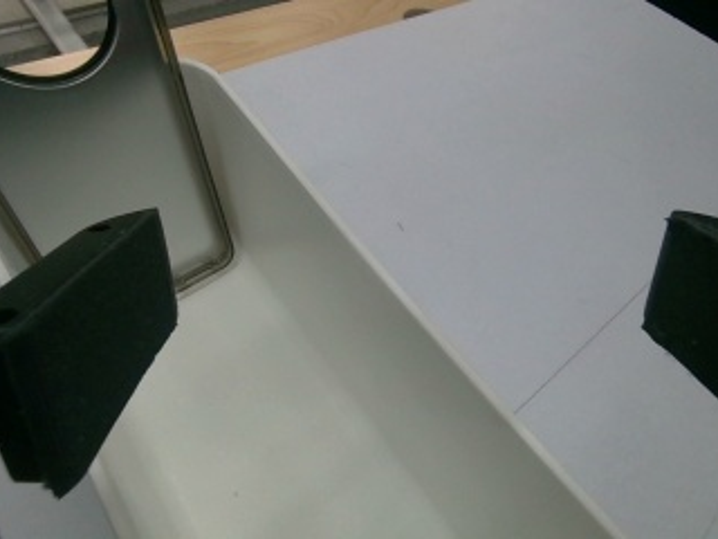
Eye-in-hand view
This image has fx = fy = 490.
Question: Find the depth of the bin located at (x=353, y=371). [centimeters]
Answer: approx. 21.2 centimeters

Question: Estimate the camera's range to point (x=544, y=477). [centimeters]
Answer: approx. 13.1 centimeters

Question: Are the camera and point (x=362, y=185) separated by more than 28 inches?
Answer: no

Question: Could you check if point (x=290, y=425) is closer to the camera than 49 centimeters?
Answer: yes

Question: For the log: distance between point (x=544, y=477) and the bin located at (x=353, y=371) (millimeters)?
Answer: approx. 98 millimeters

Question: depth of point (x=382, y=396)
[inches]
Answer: approx. 7.8 inches

